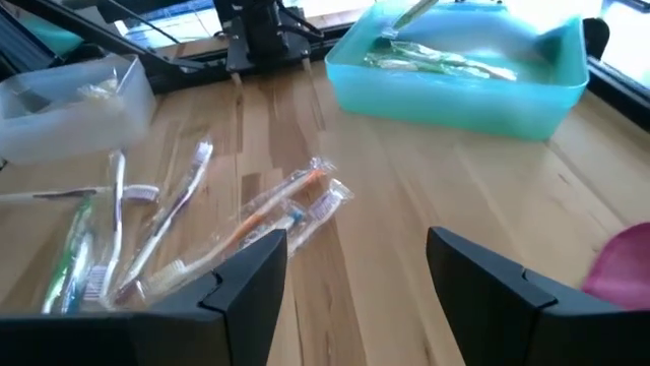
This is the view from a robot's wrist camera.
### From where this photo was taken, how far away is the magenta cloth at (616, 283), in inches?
9.0

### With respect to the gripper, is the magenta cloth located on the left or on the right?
right

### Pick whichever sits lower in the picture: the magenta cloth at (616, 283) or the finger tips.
the magenta cloth at (616, 283)

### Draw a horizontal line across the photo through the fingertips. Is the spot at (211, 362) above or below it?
below

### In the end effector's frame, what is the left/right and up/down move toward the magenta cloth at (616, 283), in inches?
right by 7.4, down by 3.6

